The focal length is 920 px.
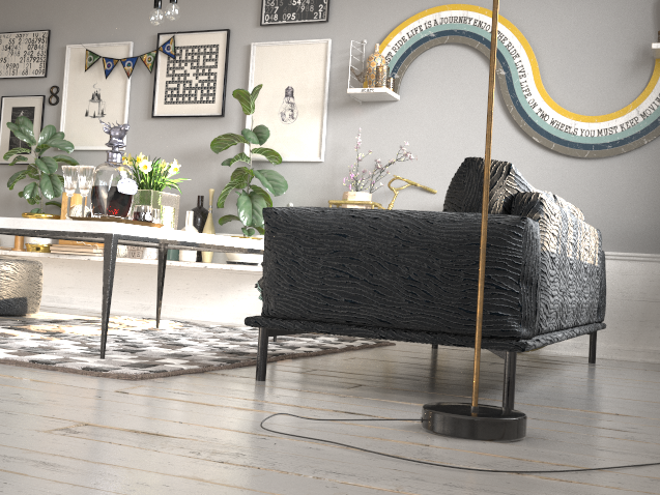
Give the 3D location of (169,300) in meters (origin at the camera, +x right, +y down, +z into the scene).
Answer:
(-1.11, 0.37, 6.32)

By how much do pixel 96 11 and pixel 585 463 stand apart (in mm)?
5653

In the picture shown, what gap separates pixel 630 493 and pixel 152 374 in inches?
64.5

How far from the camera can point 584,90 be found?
533 cm

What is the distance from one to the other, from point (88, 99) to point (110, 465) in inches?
212

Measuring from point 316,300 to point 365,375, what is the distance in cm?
65

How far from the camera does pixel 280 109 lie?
604cm

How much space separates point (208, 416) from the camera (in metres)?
2.27

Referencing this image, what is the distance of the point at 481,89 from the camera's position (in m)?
5.56

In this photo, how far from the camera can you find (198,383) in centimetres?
289

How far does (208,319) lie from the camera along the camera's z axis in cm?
617

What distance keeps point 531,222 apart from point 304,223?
71 cm

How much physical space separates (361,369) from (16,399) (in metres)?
1.65

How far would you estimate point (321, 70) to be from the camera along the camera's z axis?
19.5 ft

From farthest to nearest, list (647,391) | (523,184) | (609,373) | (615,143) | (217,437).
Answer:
1. (615,143)
2. (609,373)
3. (647,391)
4. (523,184)
5. (217,437)

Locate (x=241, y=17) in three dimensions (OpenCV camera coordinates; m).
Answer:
(-0.60, -1.58, 6.22)

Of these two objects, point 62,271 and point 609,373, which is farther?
point 62,271

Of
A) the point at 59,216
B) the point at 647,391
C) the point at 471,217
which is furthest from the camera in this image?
the point at 59,216

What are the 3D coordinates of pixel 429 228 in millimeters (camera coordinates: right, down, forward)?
(304, -59, 2823)

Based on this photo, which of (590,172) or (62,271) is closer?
(590,172)

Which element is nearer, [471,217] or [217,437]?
[217,437]

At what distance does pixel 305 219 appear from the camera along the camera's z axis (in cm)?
296

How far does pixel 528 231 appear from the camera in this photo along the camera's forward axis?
2.76 meters
